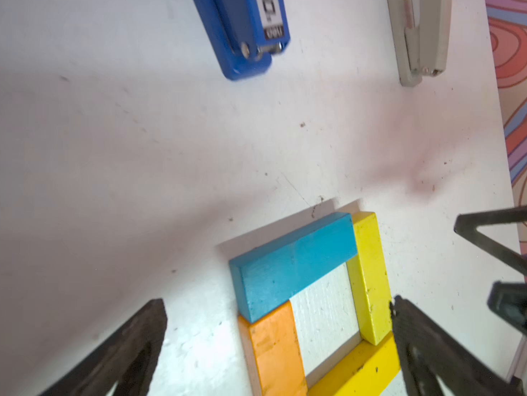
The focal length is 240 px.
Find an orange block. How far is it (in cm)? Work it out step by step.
Pixel: (269, 337)
Opposite edges: (246, 357), (298, 347)
Apparent span = sqrt((298 - 246)**2 + (357 - 347)**2) = 53 px
Real span ~ 3.0 cm
Depth = focal length * real span / apparent span = 240 * 3.0 / 53 = 13.6 cm
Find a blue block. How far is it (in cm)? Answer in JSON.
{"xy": [274, 271], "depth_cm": 12.9}
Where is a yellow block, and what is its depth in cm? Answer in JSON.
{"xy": [367, 269], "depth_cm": 17.5}
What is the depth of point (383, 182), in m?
0.216
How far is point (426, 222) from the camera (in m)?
0.256
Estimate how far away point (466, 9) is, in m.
0.366
